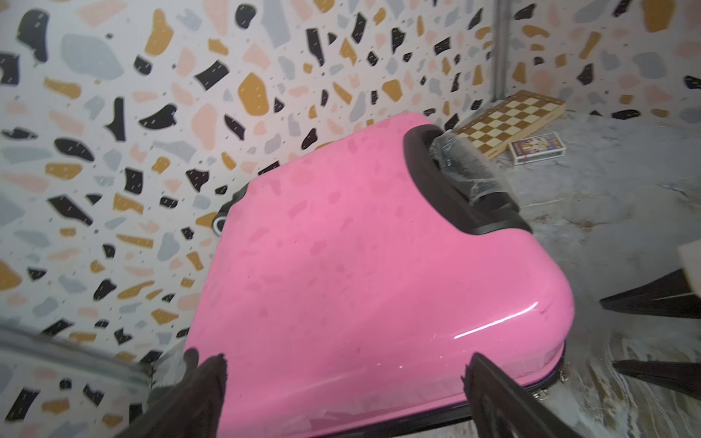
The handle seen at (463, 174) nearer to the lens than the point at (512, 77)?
yes

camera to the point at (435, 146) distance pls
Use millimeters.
Its depth is about 333 mm.

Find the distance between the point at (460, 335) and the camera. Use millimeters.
Maybe 183 mm.

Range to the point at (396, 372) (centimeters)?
19.2 cm.

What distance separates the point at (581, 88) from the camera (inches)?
About 22.6 in from the camera.

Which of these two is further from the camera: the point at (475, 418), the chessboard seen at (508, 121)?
The chessboard seen at (508, 121) lies farther out.

